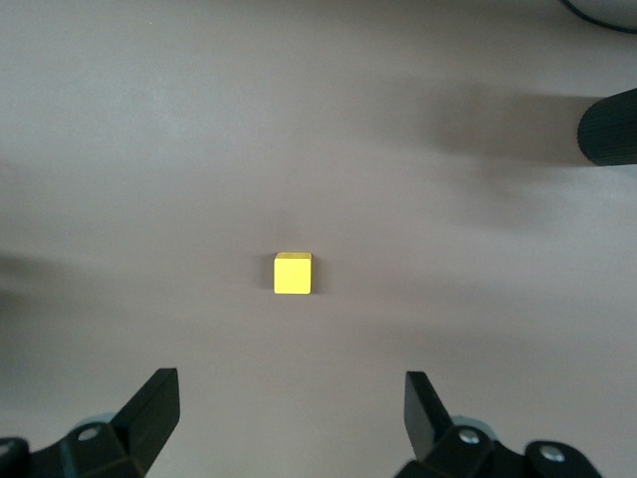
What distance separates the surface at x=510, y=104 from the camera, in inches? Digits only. 21.2
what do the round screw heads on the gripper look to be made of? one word Metal
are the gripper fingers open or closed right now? The gripper fingers are open, with a wide gap between them.
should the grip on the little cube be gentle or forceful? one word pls Gentle
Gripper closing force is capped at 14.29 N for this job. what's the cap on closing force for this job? 14.29 N
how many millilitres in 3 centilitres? 30 millilitres
